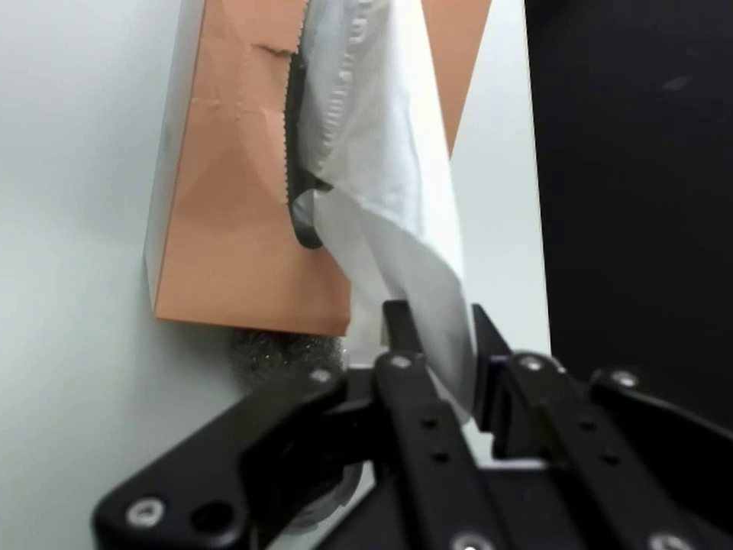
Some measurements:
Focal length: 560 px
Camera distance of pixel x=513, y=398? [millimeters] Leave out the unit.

129

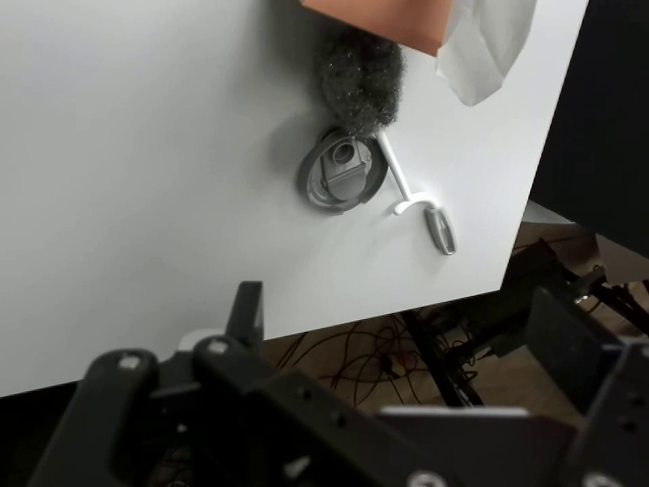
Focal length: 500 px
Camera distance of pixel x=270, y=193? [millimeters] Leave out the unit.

484

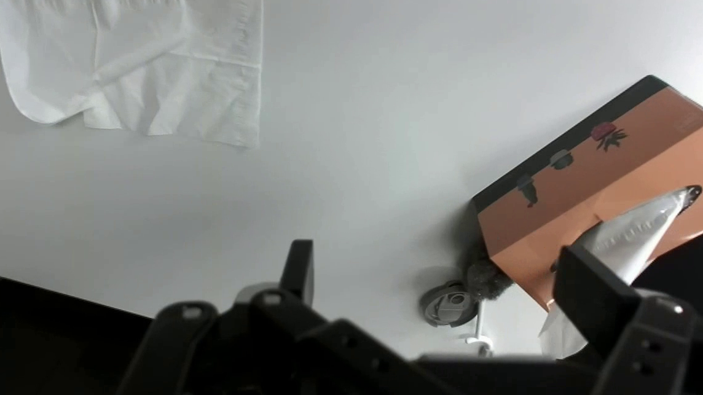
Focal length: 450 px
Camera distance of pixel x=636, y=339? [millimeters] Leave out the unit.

94

